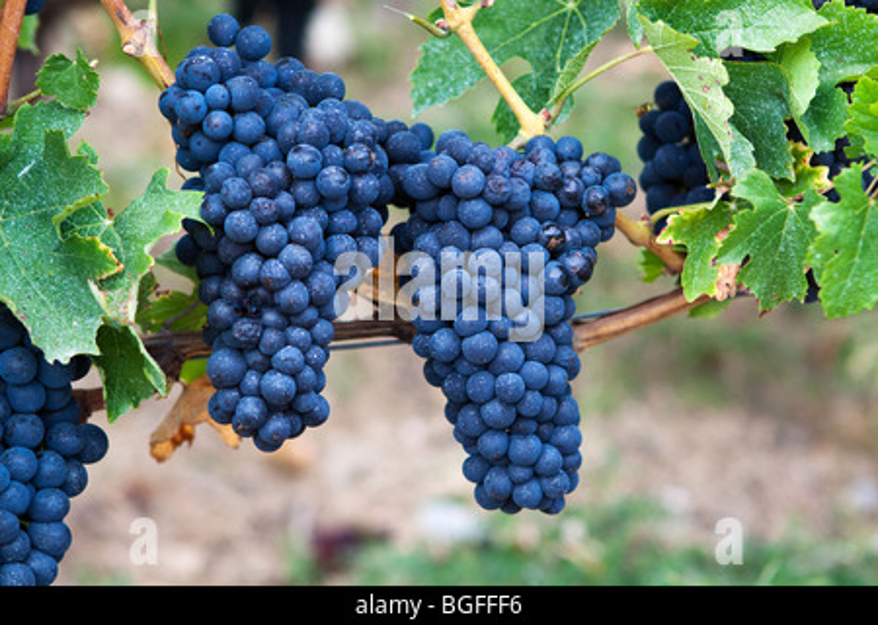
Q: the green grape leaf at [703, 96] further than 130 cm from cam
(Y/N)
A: N
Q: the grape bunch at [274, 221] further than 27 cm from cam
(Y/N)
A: Y
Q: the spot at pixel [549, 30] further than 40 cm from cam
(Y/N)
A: Y
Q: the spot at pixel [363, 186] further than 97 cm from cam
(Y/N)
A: N
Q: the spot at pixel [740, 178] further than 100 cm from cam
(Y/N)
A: N
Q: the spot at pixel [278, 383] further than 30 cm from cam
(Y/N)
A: Y
